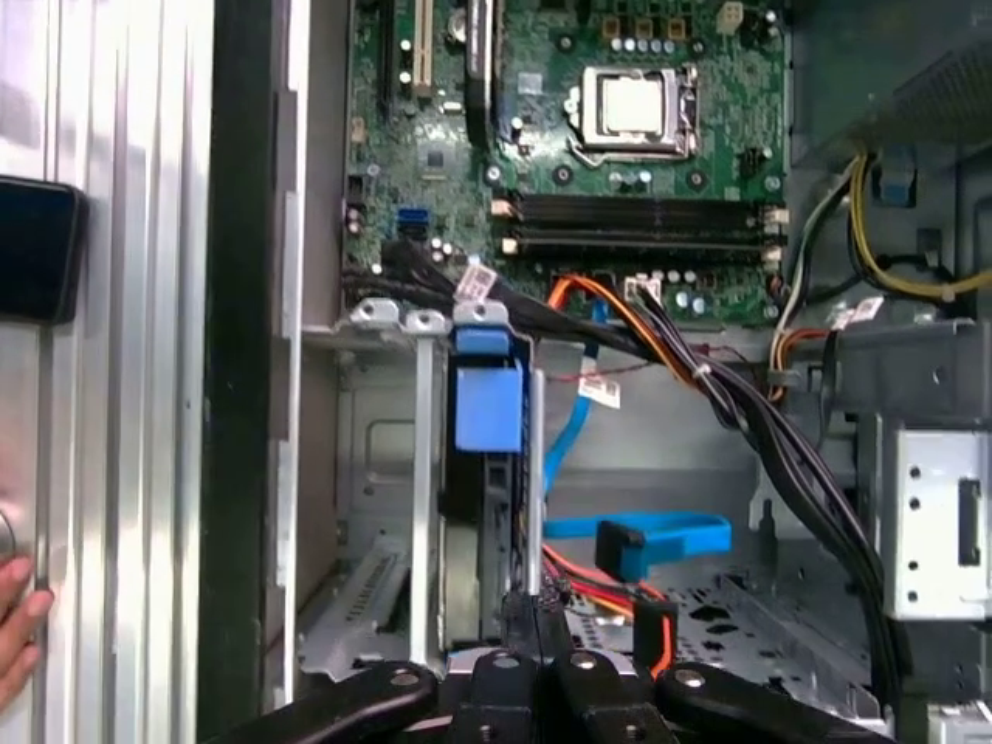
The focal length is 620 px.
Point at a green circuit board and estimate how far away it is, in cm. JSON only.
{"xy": [411, 155], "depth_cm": 33.8}
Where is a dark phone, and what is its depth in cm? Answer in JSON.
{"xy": [42, 216], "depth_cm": 34.0}
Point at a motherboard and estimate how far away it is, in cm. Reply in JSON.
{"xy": [543, 140], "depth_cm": 34.0}
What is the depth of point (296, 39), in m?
0.188
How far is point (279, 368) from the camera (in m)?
0.186
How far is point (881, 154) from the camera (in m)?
0.330
